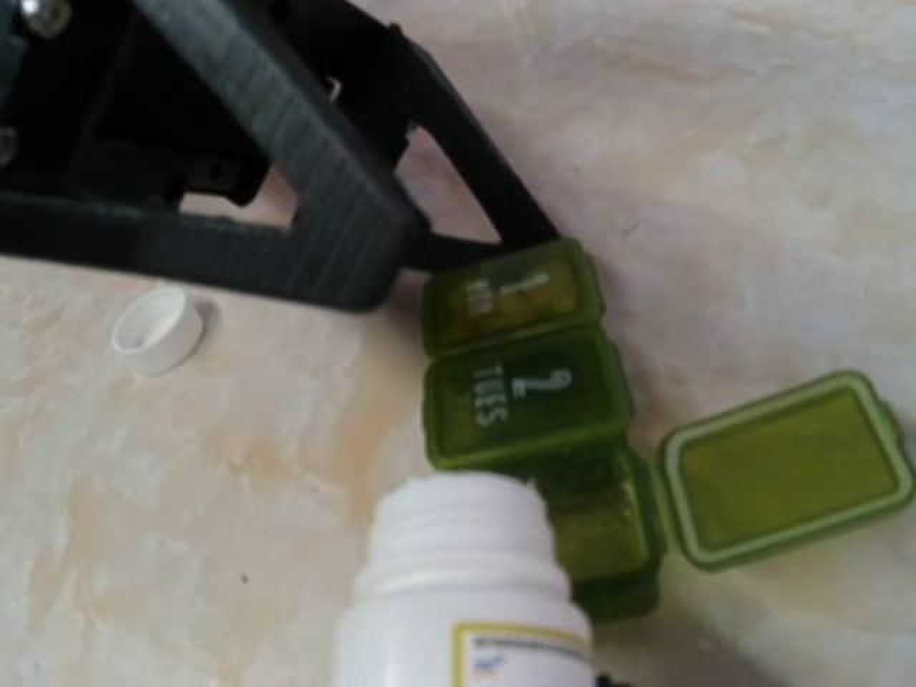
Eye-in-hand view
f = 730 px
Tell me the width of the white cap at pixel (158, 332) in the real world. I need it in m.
Close to 0.029m.
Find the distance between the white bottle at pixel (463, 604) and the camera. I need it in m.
The depth is 0.078m.
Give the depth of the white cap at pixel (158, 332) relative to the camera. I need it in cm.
The white cap at pixel (158, 332) sits about 23.9cm away.
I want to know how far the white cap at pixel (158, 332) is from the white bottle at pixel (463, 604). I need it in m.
It's about 0.193m.
